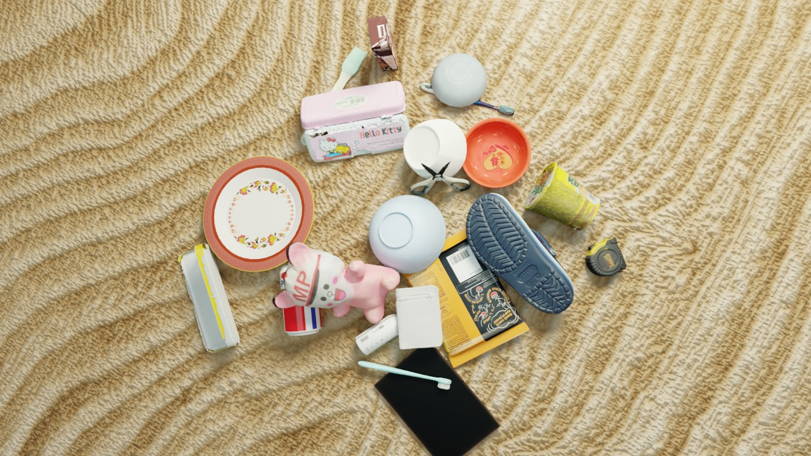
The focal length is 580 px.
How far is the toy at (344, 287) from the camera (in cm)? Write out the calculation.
Edge pixels: (286, 252), (398, 283)
Actual span ≈ 21.0 cm
Span in the image = √((398 - 286)² + (283 - 252)²) = 116 px
Depth = focal length · actual span / span in the image = 580 · 21.0 / 116 = 105.0 cm
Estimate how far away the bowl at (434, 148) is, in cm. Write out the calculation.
Edge pixels: (402, 148), (467, 148)
Actual span ≈ 11.8 cm
Span in the image = 467 - 402 = 65 px
Depth = focal length · actual span / span in the image = 580 · 11.8 / 65 = 105.3 cm
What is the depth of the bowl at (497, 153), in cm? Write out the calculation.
Edge pixels: (496, 117), (496, 188)
Actual span ≈ 13.2 cm
Span in the image = 188 - 117 = 71 px
Depth = focal length · actual span / span in the image = 580 · 13.2 / 71 = 107.8 cm
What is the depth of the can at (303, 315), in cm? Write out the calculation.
Edge pixels: (289, 264), (297, 336)
Actual span ≈ 13.7 cm
Span in the image = √((297 - 289)² + (336 - 264)²) = 72 px
Depth = focal length · actual span / span in the image = 580 · 13.7 / 72 = 110.4 cm
